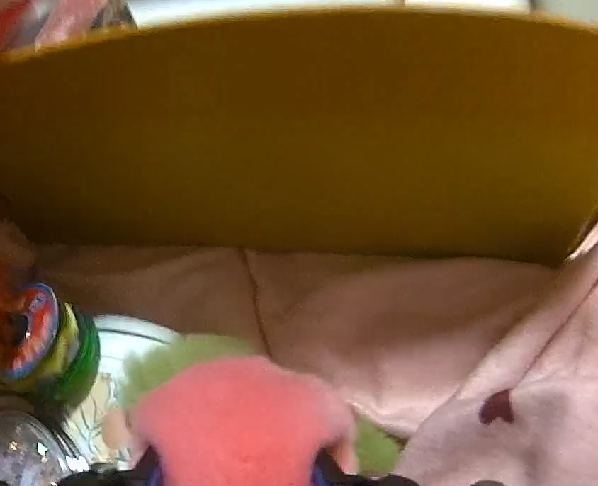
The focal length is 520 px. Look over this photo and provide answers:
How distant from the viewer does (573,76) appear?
106 mm

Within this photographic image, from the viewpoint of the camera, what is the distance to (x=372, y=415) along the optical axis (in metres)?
0.166

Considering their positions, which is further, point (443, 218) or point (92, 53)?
point (443, 218)

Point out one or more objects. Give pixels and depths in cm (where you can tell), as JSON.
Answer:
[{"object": "fluffy pink pompom", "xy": [243, 423], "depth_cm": 11.8}, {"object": "round tin", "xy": [37, 330], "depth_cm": 15.0}, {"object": "clear glittery ball", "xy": [16, 451]}, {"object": "box", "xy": [321, 132], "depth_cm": 14.0}]

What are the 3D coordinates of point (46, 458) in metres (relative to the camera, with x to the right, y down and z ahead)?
(-0.085, 0.072, 0.155)

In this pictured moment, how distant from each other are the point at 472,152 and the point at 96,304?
0.153m

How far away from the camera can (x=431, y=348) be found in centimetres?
17.5

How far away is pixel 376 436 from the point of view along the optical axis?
0.158m

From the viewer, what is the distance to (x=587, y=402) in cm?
10.1

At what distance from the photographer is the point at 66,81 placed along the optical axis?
0.127 metres

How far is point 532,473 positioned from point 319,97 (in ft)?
0.330

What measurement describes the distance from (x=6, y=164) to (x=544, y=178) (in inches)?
6.81

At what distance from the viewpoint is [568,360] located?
0.137m

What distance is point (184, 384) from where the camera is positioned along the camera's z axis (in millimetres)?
127

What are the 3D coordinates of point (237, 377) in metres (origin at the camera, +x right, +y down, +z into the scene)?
(-0.015, 0.034, 0.131)

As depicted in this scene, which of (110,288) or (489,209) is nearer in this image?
(489,209)

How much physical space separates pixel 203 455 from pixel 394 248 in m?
0.109

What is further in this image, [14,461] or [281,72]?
[14,461]
